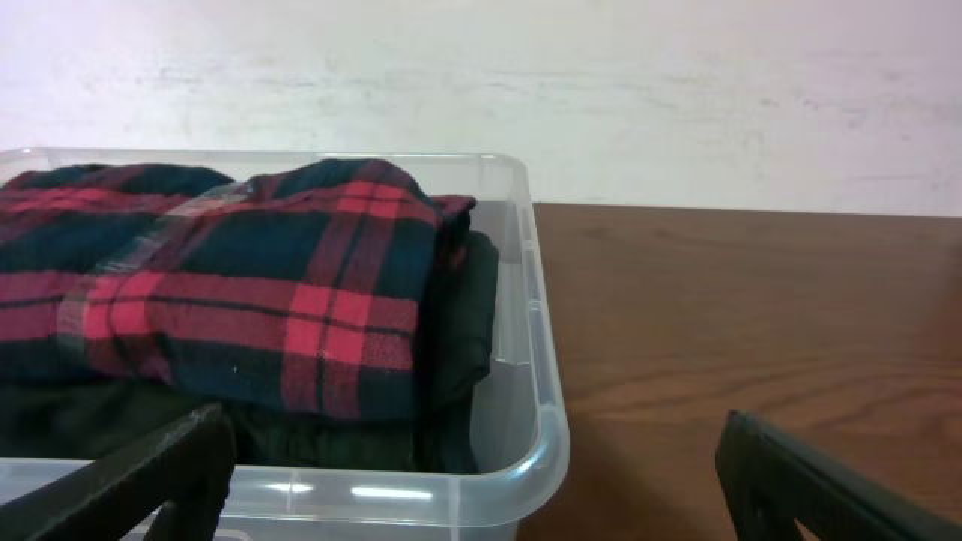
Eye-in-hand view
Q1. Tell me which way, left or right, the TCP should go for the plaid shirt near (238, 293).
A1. left

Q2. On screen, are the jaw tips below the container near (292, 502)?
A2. no

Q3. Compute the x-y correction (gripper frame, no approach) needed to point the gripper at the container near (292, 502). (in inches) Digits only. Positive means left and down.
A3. 1.9, 1.5

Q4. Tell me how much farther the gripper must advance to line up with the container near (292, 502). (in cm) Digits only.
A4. 1.9

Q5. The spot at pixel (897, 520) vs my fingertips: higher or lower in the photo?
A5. lower

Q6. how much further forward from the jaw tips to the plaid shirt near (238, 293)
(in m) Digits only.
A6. 0.090

